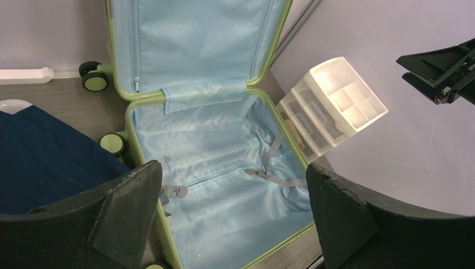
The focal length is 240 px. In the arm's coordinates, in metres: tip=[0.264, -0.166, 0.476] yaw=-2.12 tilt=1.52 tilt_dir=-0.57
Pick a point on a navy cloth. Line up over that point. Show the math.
Navy cloth: at (55, 163)
Spot straight below the gripper: (138, 268)
Gap right in the image ≈ -0.180 m
Gap up in the image ≈ 0.126 m
Image right, in the arm's axes = (cos(yaw), sin(yaw)) = (cos(-2.12), sin(-2.12)) = (-0.522, -0.853)
Image up, in the arm's axes = (-sin(yaw), cos(yaw)) = (0.853, -0.522)
Move = gap right * image right + gap up * image up = -0.180 * (-0.522, -0.853) + 0.126 * (0.853, -0.522) = (0.201, 0.088) m
Goal = tip + move = (0.264, -0.166) + (0.201, 0.088) = (0.465, -0.078) m
Length of the move = sqrt(0.201^2 + 0.088^2) = 0.219 m
Lined up already (within 0.02 m)? 0.219 >= 0.02, so no
